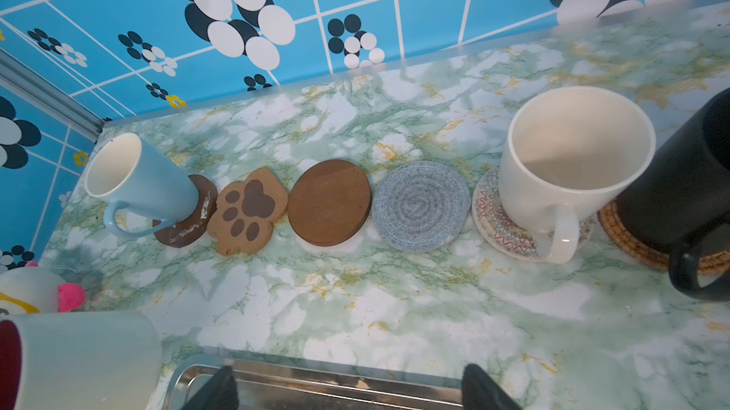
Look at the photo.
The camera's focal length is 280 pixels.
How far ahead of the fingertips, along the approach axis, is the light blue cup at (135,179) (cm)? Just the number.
25.1
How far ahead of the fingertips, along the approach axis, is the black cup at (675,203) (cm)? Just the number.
12.7
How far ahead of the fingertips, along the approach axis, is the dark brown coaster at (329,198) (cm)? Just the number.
26.7
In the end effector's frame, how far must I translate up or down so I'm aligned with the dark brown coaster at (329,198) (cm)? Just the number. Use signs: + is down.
4.8
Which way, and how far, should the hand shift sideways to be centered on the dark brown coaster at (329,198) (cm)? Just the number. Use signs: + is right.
-1.6
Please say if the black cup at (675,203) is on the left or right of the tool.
right
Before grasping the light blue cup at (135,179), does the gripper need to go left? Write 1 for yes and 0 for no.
1
